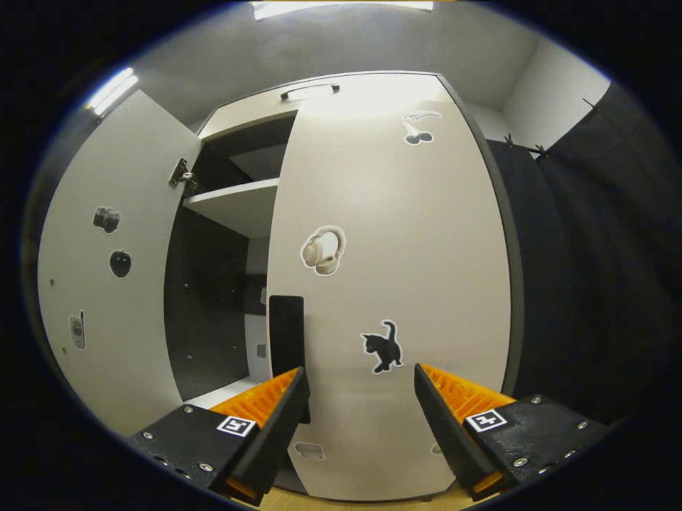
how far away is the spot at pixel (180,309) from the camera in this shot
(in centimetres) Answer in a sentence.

The camera sees the spot at pixel (180,309) at a depth of 34.4 cm.

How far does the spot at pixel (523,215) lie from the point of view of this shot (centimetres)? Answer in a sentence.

Measured from the camera, the spot at pixel (523,215) is 59.9 cm away.

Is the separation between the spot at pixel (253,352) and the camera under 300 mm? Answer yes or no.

No.

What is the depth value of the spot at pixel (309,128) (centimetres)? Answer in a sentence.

The depth of the spot at pixel (309,128) is 28.1 cm.

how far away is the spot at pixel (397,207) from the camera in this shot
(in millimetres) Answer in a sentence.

From the lens, the spot at pixel (397,207) is about 224 mm away.

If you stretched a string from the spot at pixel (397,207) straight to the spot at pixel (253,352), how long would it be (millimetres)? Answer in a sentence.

The distance from the spot at pixel (397,207) to the spot at pixel (253,352) is 600 mm.

